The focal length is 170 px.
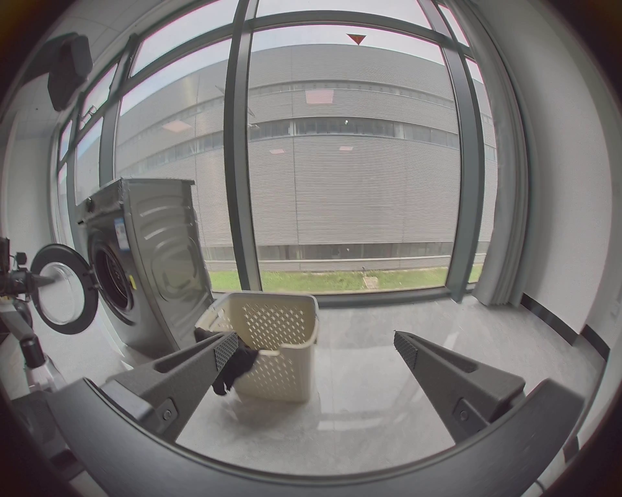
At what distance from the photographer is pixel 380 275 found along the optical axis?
1.084 m

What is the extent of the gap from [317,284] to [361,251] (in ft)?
1.185

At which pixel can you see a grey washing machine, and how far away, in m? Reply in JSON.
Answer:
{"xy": [156, 245], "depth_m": 0.500}

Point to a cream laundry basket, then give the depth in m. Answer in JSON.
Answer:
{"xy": [285, 348], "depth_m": 0.393}

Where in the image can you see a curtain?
(512, 193)

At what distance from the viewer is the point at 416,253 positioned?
1034 millimetres

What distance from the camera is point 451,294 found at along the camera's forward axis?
1.024 meters

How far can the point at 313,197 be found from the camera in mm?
944

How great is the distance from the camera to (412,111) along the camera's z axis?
76.0 centimetres

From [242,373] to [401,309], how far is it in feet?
3.290

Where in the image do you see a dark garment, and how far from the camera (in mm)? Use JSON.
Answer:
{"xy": [237, 363], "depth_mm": 387}

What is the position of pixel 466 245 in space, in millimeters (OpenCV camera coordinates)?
(1057, -18, 893)

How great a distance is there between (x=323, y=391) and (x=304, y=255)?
736mm

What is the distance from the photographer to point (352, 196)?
935mm

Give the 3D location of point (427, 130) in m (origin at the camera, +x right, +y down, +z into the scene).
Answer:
(0.735, -0.742, 0.794)

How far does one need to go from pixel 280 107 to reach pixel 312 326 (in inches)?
44.50

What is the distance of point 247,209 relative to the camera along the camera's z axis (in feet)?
3.156

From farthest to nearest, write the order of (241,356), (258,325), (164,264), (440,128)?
(440,128) → (258,325) → (164,264) → (241,356)

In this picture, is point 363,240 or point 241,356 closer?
point 241,356

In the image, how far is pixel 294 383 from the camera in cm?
44.6

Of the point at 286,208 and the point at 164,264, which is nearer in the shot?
the point at 164,264
